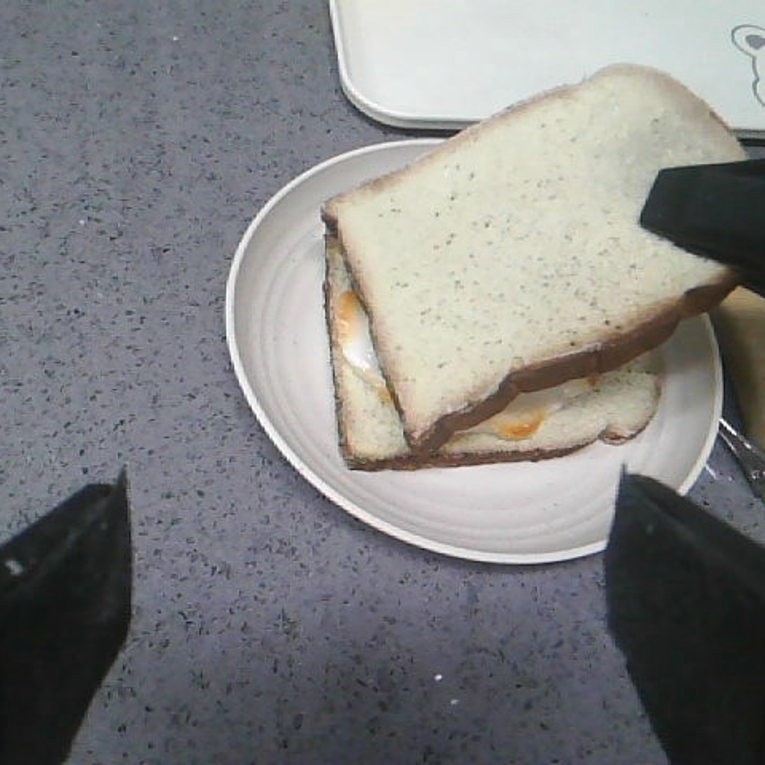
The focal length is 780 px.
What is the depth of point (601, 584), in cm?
28.3
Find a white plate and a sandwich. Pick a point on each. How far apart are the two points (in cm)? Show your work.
White plate: at (521, 510), depth ≈ 29.2 cm
Sandwich: at (498, 263), depth ≈ 26.9 cm
Difference in the image plane ≈ 9.1 cm
Depth difference = 29.2 − 26.9 = 2.3 cm
Distance = √(difference in the image plane² + depth difference²) = √(9.1² + 2.3²) = 9.4 cm
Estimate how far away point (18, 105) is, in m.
0.371
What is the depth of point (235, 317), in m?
0.295
